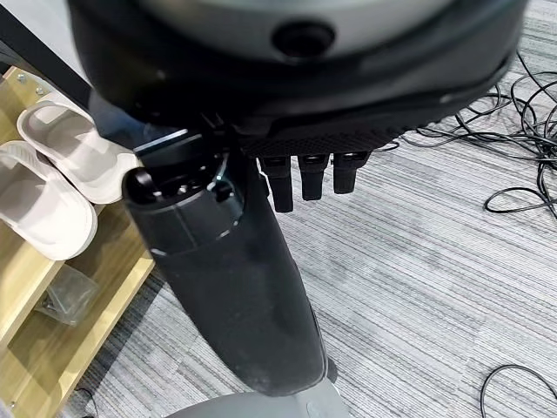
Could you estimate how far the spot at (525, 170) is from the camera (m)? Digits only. 0.507
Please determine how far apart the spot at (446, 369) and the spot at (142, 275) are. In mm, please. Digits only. 577
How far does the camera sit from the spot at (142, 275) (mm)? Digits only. 523
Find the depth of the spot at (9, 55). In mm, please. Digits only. 238
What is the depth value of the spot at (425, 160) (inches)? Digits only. 22.3
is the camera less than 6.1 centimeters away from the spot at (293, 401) No.
